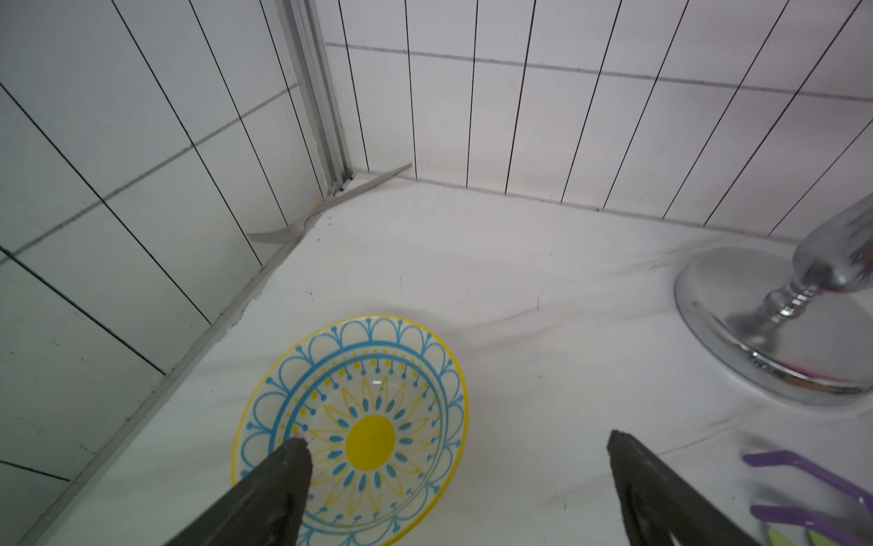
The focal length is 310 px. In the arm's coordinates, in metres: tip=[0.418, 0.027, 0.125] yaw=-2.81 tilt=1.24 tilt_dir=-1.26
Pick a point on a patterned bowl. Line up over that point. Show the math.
Patterned bowl: pixel (365, 389)
Spot straight below the gripper: (441, 515)
Offset right in the image ≈ -0.054 m
Offset up in the image ≈ 0.065 m
Image right, in the arm's axes = (cos(yaw), sin(yaw)) = (cos(-2.81), sin(-2.81)) = (-0.946, -0.326)
Image up, in the arm's axes = (-sin(yaw), cos(yaw)) = (0.326, -0.946)
Move = offset right × image right + offset up × image up = -0.054 × (-0.946, -0.326) + 0.065 × (0.326, -0.946) = (0.072, -0.044) m
Target = tip + move = (0.418, 0.027) + (0.072, -0.044) = (0.490, -0.017) m
Distance to move = √(0.072² + (-0.044)²) = 0.084 m
Lined up already (within 0.02 m)? 0.084 ≥ 0.02, so no
